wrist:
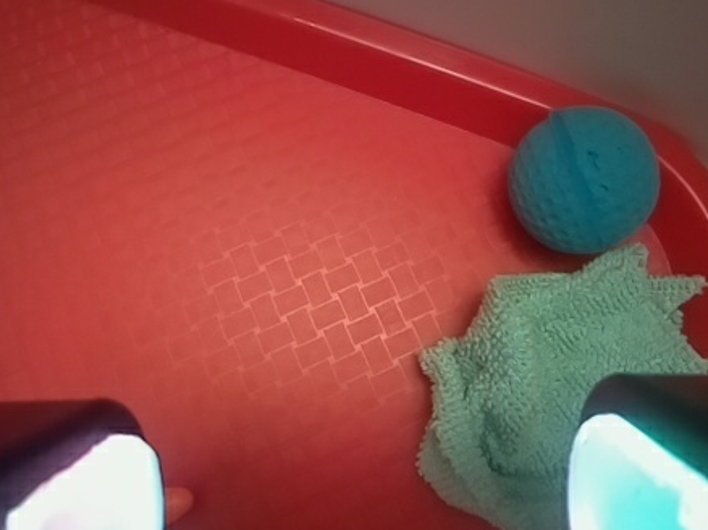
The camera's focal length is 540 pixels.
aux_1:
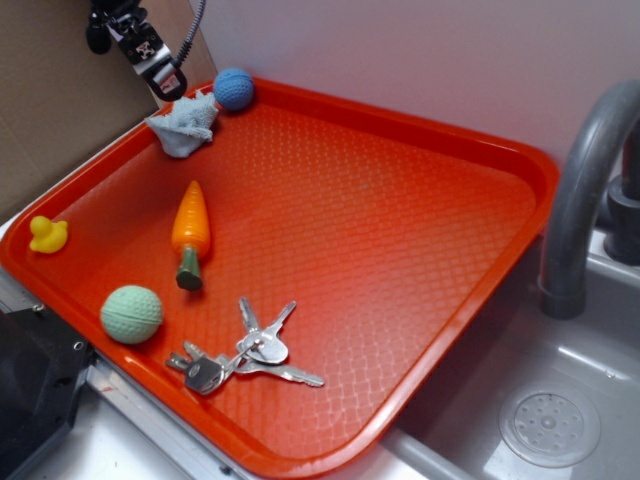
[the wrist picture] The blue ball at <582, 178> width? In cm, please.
I'd estimate 3.7 centimeters.
